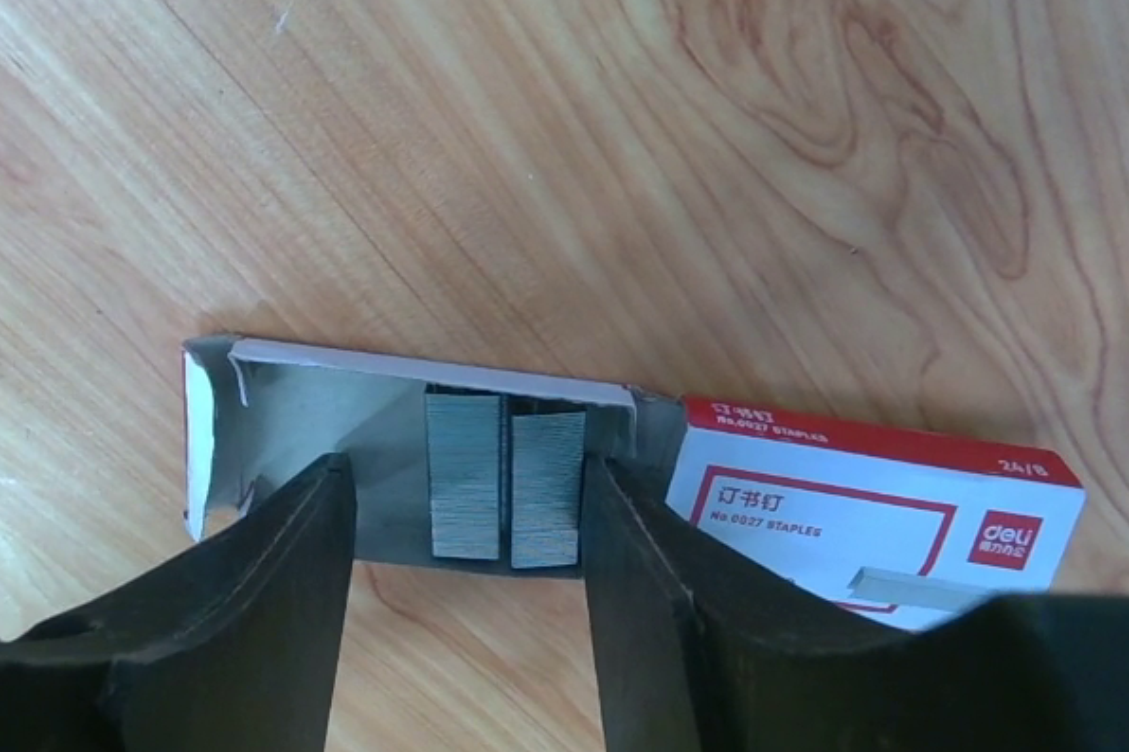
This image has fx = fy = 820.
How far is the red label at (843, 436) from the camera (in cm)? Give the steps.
Physical span ≈ 6.3 cm
Opposite edges: (688, 413), (1068, 470)
Span in the image = √((1068 - 688)² + (470 - 413)²) = 384 px
Distance = focal length · physical span / span in the image = 820 · 6.3 / 384 = 13.5 cm
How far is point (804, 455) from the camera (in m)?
0.13
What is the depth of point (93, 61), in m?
0.12
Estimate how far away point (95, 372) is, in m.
0.14
